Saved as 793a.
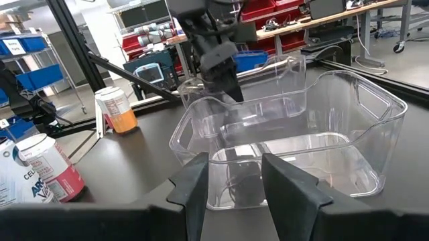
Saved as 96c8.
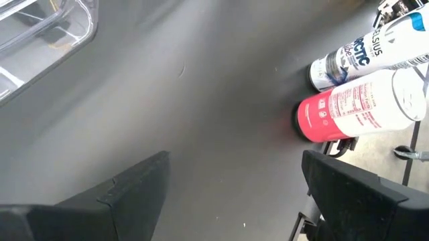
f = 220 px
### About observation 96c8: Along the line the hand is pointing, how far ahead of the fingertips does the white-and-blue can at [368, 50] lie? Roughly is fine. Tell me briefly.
0.17 m along the approach axis.

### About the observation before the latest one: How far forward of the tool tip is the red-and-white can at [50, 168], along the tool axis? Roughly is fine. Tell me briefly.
0.21 m in the pointing direction.

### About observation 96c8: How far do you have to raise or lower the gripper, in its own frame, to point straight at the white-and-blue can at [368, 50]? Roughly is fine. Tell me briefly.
Should be 0.05 m up.

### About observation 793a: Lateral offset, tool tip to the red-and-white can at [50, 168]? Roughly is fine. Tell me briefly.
0.28 m left or so.

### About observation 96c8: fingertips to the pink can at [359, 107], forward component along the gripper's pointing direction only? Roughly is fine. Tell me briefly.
0.12 m forward.

